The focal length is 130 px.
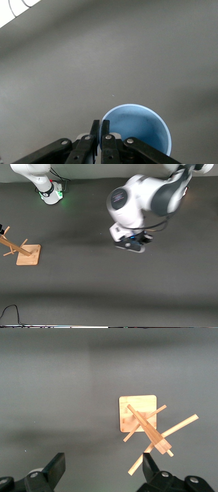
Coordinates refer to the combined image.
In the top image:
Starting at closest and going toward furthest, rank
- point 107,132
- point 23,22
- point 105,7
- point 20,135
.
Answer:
point 107,132, point 105,7, point 23,22, point 20,135

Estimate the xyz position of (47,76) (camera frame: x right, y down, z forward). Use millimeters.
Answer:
(-297, -35, 620)

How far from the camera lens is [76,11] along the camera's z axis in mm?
514

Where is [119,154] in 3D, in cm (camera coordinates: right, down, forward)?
(0.6, 4.9, 9.1)

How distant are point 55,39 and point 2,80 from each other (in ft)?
1.381

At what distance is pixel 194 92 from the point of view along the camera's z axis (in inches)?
17.78

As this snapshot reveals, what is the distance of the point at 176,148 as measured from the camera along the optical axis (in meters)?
0.511

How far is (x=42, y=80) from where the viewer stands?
63.3 centimetres

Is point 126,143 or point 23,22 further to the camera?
point 23,22

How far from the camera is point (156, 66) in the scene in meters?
0.471

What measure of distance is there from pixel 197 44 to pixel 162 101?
0.219 m

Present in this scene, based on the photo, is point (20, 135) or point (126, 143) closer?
point (126, 143)

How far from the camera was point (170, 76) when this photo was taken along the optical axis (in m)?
0.464

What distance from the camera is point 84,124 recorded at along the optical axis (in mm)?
614

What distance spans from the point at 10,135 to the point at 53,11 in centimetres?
76.2

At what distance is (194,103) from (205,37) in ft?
0.720

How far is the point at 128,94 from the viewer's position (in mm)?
523
